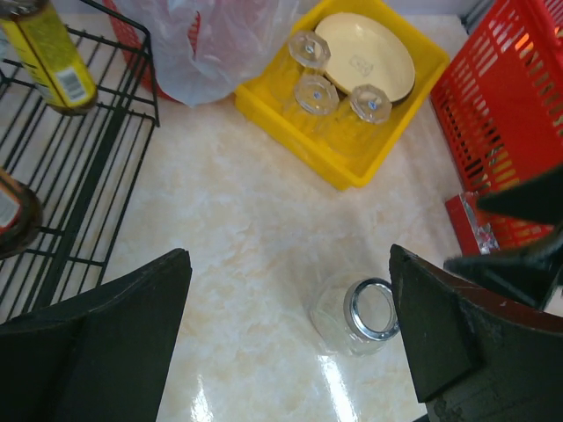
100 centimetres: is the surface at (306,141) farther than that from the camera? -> No
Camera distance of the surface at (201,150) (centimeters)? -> ~50.0 centimetres
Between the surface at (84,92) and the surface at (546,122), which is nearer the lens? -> The surface at (84,92)
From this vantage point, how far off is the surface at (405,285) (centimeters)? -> ~12.6 centimetres
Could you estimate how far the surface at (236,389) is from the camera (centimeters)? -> ~40.4 centimetres
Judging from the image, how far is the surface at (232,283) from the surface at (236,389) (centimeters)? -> ~12.6 centimetres
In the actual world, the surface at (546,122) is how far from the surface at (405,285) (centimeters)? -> ~47.4 centimetres
